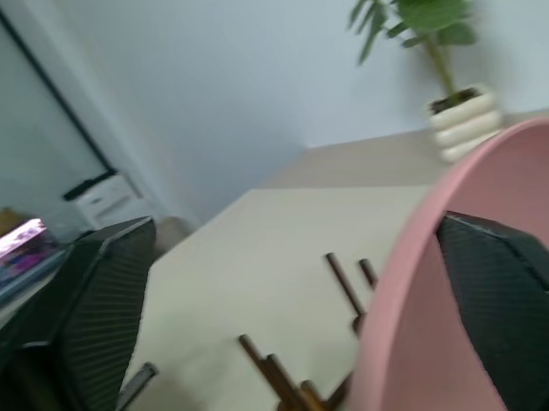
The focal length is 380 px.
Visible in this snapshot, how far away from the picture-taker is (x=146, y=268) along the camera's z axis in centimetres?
9.3

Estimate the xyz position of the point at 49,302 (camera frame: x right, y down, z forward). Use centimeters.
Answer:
(-3.6, 1.6, 5.9)

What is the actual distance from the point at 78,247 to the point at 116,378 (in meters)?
0.026

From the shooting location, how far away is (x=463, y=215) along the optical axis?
95 mm

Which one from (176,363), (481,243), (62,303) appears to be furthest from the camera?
(176,363)

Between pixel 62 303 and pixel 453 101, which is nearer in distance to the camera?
pixel 62 303

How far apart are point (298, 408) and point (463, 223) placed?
21.0cm

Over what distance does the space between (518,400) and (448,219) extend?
1.59 inches

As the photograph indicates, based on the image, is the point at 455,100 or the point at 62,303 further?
the point at 455,100

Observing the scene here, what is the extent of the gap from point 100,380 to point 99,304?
0.014m

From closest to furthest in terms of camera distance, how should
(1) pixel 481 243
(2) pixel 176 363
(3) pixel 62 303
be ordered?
(3) pixel 62 303 → (1) pixel 481 243 → (2) pixel 176 363

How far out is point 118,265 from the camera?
0.244 feet

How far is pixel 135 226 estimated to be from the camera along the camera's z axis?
0.087 meters

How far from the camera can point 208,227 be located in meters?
0.802

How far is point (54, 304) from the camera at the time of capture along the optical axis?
59 mm

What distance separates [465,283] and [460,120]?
517mm

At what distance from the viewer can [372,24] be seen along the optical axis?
0.521 meters

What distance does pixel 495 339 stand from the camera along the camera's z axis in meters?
0.078

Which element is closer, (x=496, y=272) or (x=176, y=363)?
(x=496, y=272)

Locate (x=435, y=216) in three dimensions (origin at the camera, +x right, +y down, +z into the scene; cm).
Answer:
(4.2, 0.3, 9.9)

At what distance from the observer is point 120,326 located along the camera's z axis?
7.4cm

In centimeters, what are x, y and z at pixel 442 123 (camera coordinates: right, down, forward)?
(24.0, -11.8, 54.4)

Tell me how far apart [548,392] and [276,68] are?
2.876 feet
